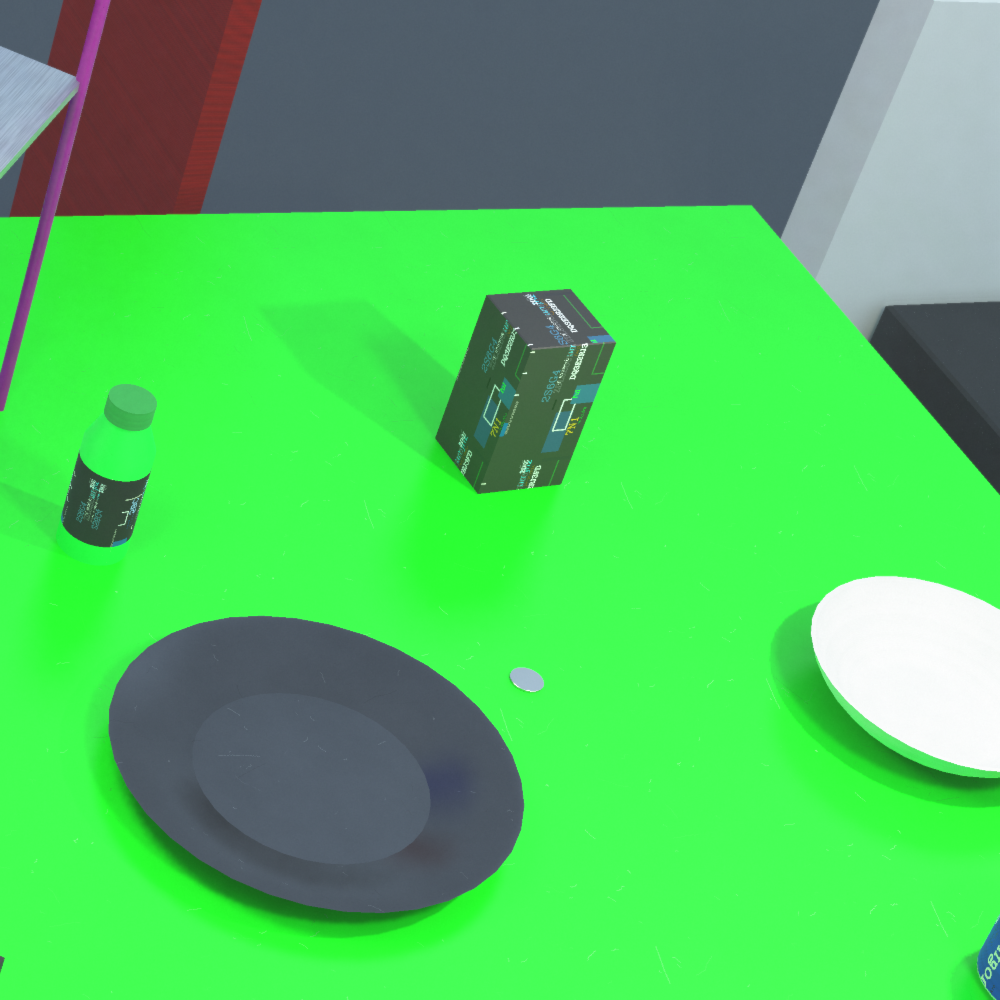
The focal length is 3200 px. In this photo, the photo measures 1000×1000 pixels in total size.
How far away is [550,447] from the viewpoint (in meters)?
2.176

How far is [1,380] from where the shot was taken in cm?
206.9

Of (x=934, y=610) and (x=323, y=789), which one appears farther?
(x=934, y=610)

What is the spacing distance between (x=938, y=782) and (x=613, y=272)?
0.563 m

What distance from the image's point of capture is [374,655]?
197.2 cm

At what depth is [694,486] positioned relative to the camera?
225.7 cm

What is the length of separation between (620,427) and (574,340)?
0.580 ft

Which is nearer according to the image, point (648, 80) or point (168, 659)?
point (168, 659)

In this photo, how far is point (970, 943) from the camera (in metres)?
1.951

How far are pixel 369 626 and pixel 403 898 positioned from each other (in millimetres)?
260

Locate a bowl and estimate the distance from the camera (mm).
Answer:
(916,669), 2155 mm

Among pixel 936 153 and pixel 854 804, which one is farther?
pixel 936 153

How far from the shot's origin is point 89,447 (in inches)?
76.61

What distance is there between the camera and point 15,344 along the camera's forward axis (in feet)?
6.733

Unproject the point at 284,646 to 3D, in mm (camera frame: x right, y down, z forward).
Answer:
(-132, 89, 1957)

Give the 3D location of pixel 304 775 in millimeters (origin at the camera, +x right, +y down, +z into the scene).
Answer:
(-115, 162, 1884)

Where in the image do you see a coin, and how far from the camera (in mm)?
(526,680), 2022 mm

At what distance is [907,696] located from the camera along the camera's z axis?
2.127 metres

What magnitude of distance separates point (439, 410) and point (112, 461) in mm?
355
